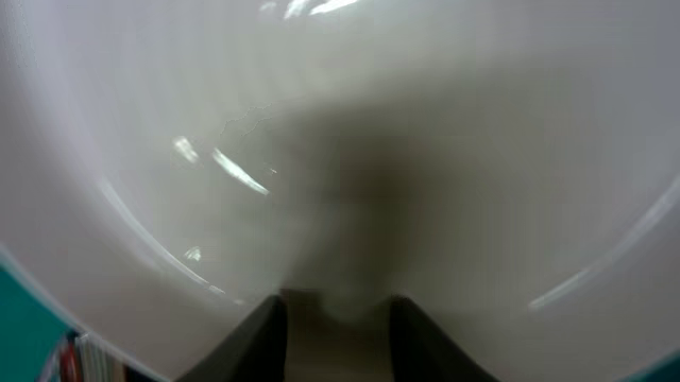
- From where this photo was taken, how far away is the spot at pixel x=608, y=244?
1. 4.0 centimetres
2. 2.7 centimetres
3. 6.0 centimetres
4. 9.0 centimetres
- 4.
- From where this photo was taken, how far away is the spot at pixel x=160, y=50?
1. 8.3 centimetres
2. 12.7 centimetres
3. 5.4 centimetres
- 1.
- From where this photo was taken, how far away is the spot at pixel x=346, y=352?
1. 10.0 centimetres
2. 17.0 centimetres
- 1.
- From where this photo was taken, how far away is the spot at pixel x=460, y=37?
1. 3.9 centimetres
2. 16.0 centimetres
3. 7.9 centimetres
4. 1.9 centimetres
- 3.
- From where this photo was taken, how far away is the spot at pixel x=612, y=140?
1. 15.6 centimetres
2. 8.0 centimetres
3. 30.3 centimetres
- 2.
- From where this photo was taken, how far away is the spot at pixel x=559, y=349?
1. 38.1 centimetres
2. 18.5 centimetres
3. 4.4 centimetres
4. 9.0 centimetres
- 4.
